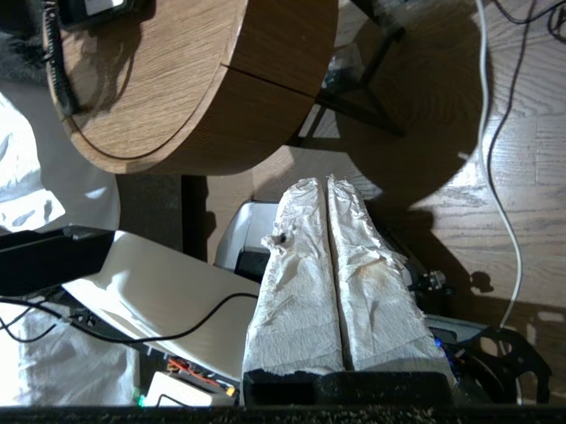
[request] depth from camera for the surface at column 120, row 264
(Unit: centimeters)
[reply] 37.8 centimeters.
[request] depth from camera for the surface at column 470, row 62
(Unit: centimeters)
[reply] 75.2 centimeters.
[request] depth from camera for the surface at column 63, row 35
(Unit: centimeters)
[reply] 52.9 centimeters.
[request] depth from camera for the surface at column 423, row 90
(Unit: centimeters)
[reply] 81.2 centimeters.
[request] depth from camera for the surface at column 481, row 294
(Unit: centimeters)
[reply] 79.5 centimeters.
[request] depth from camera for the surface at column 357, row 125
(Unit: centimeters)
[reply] 90.9 centimeters.
